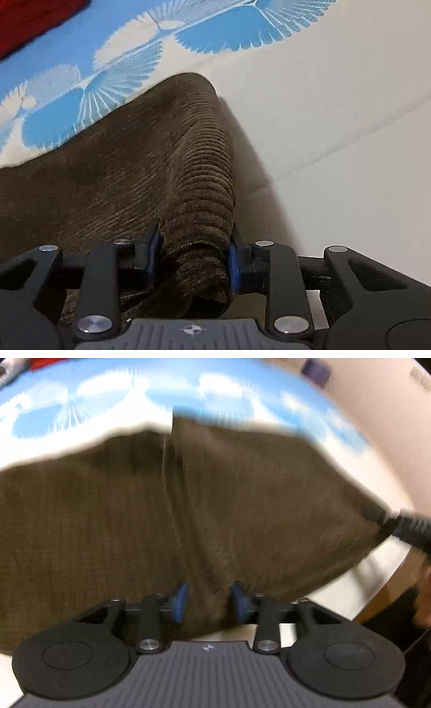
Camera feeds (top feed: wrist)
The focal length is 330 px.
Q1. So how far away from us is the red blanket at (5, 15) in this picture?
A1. The camera is 74.7 cm from the red blanket at (5, 15).

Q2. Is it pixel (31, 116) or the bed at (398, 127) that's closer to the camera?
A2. Going with the bed at (398, 127).

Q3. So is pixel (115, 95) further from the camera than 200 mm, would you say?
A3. Yes.

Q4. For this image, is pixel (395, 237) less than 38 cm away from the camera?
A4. Yes.

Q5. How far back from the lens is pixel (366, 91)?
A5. Roughly 30.2 cm from the viewpoint.

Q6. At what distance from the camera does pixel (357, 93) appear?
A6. It's about 30.4 cm away.

